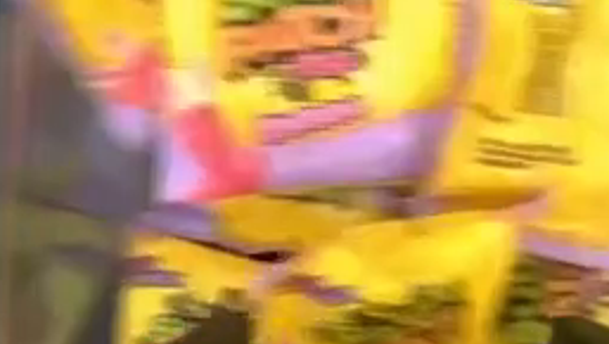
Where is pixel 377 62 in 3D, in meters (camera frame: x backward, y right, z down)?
(-0.150, 0.014, -0.021)

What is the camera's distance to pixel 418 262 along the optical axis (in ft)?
0.478

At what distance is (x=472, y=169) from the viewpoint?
0.512ft

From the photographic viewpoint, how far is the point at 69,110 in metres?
0.232

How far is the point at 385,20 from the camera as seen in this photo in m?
0.149

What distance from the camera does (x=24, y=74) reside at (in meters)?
0.230

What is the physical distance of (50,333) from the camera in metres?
0.255

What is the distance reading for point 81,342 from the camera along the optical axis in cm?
25.5

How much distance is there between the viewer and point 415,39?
149mm

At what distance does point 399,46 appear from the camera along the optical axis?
0.490 feet
